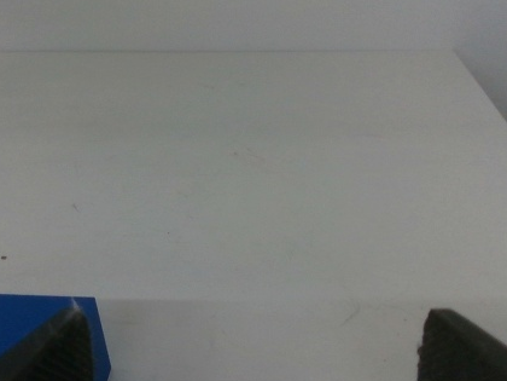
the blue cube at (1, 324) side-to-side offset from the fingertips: Left: 10.7 centimeters
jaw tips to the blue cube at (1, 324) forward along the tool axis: 10.7 centimeters
